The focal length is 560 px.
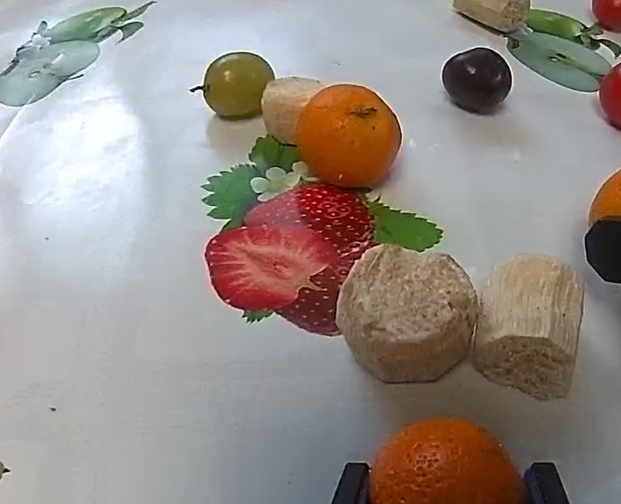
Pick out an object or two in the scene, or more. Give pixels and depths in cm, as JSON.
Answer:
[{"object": "dark plum", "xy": [475, 79], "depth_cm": 21.0}, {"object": "green fruit", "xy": [238, 84], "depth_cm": 20.6}, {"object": "orange", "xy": [448, 500], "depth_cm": 9.0}]

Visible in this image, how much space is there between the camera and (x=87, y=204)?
0.193 m

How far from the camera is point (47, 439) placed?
0.453 feet

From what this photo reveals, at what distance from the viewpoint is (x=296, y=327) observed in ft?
0.520

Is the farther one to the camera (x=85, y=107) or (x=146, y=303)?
(x=85, y=107)

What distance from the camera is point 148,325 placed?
0.527 ft

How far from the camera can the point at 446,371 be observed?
142 millimetres

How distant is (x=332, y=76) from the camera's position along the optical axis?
0.238 meters

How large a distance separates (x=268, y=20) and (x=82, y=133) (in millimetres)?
112

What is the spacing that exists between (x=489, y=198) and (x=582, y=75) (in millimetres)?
118

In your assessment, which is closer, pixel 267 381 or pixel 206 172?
pixel 267 381

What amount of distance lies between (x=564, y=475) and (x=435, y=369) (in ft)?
0.150

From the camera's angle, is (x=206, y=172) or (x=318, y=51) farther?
(x=318, y=51)

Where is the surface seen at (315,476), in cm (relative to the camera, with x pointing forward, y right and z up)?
(13.1, 0.0, -5.5)

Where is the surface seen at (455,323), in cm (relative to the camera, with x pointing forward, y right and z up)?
(12.9, 3.4, -1.7)

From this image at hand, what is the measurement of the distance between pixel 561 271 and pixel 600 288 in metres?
0.041

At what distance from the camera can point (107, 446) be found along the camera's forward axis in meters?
0.137

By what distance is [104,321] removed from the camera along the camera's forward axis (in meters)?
0.162
